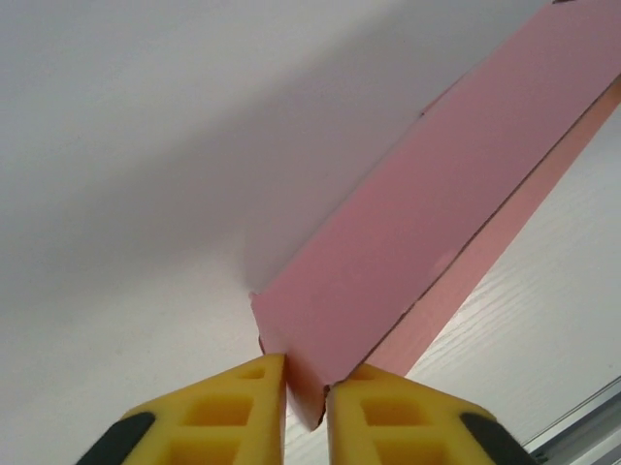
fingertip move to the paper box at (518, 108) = right: 6 cm, then up: 6 cm, then forward: 4 cm
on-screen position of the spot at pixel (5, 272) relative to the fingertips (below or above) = above
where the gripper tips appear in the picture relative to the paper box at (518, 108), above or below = below
